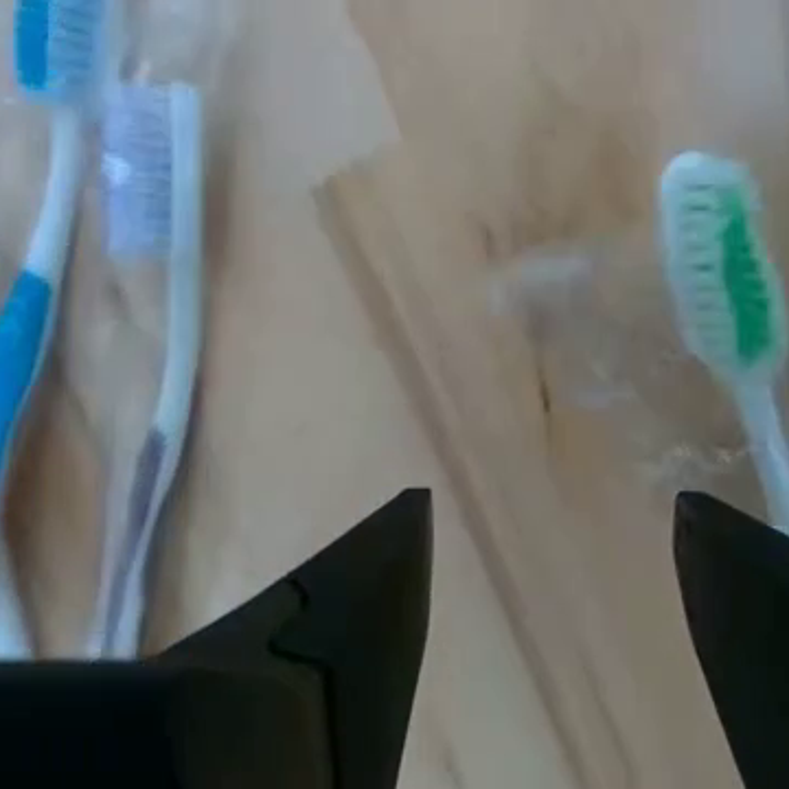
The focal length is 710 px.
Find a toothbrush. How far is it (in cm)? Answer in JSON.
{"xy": [722, 275], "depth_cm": 10.2}
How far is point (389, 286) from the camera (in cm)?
12.7
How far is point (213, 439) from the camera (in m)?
0.147
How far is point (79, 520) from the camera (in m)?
0.165
